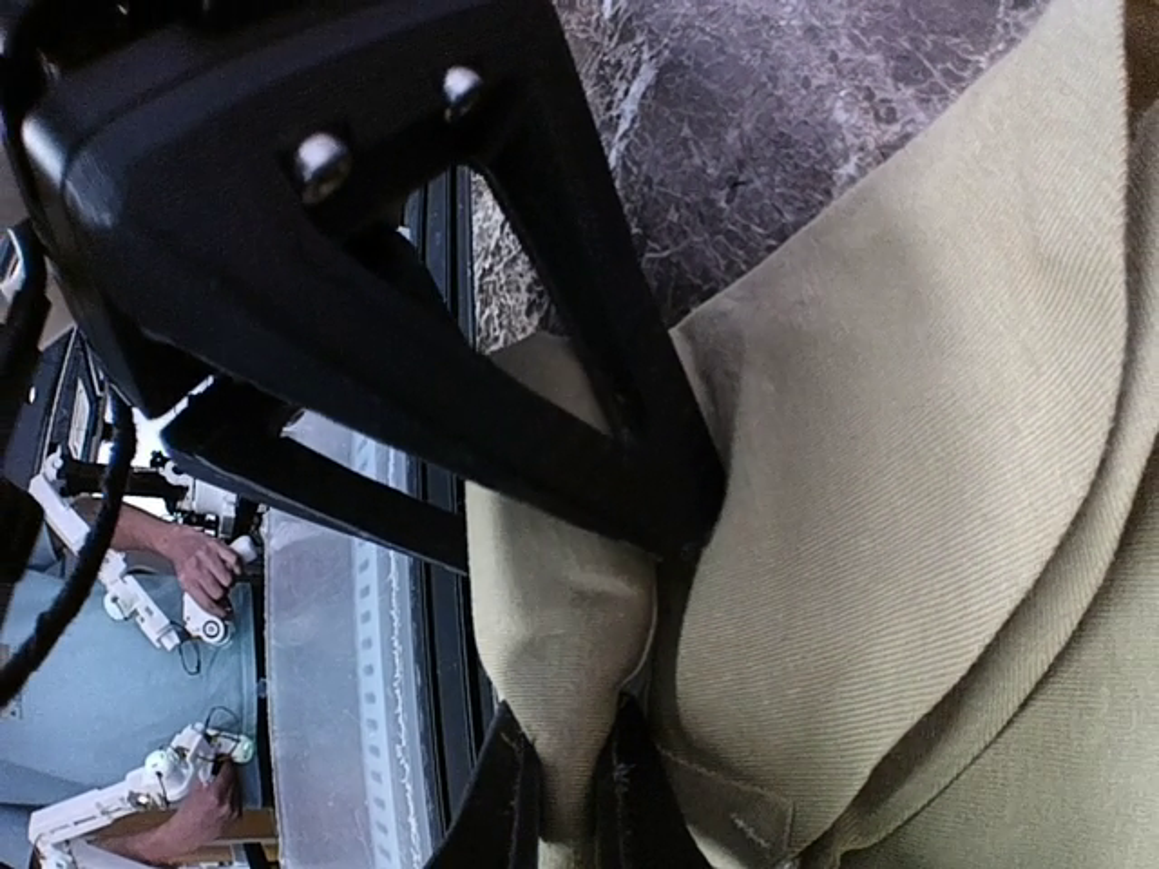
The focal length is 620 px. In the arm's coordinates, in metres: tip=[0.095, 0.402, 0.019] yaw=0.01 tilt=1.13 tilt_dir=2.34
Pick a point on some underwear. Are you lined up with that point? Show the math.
Underwear: at (870, 545)
Spot straight below the gripper: (598, 743)
Error right in the picture ≈ 0.053 m
Error up in the picture ≈ 0.029 m
Picture right, in the arm's axes = (cos(yaw), sin(yaw)) = (cos(0.01), sin(0.01)) = (1.000, 0.010)
Picture up, in the arm's axes = (-sin(yaw), cos(yaw)) = (-0.010, 1.000)
Move = error right · picture right + error up · picture up = 0.053 · (1.000, 0.010) + 0.029 · (-0.010, 1.000) = (0.053, 0.030) m
Target = tip + move = (0.095, 0.402) + (0.053, 0.030) = (0.148, 0.432) m
Distance to move = √(0.053² + 0.030²) = 0.061 m
Lined up (within 0.02 m)? 0.061 ≥ 0.02, so no
